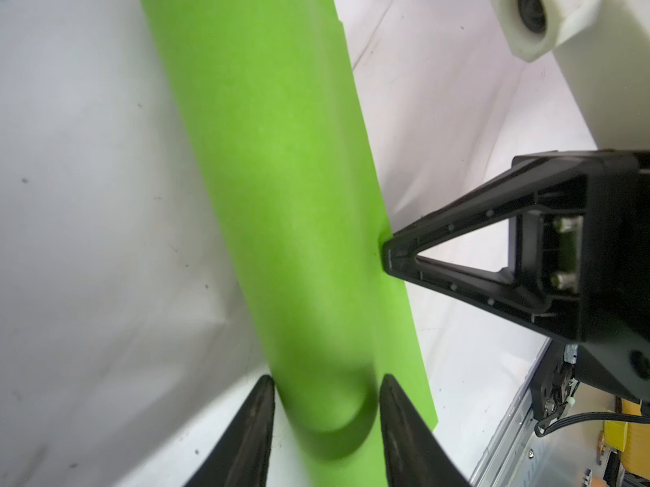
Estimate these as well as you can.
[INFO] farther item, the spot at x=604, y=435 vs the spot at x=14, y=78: The spot at x=604, y=435.
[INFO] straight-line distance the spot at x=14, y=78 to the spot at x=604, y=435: 0.92 m.
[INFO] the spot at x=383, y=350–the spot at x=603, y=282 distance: 0.09 m.
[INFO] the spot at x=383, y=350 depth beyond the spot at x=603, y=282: 0.04 m.
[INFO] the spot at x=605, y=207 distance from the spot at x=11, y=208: 0.17 m.
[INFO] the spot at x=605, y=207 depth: 0.09 m.
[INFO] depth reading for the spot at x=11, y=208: 0.07 m.
